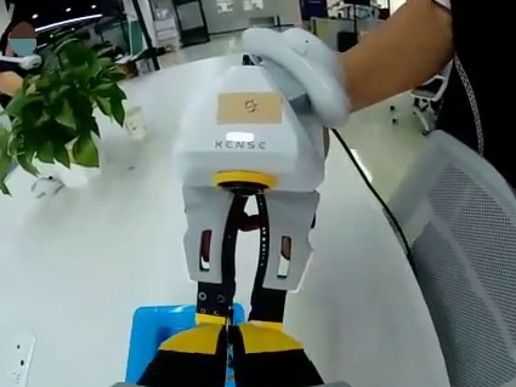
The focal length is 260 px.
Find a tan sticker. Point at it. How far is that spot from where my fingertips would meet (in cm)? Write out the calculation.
Where the fingertips would meet: pixel (235, 329), depth ≈ 11.6 cm
Tan sticker: pixel (250, 106), depth ≈ 9.4 cm
Forward = object depth − fingertip depth = 9.4 − 11.6 = -2.2 cm
Right of the fingertips ≈ 0.5 cm
Down from the fingertips ≈ -9.8 cm
Distance = √(forward² + right² + down²) = √((-2.2)² + 0.5² + (-9.8)²) = 10.1 cm
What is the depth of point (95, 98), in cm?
44.6
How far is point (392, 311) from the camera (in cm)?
24.7
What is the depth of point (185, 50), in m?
4.893
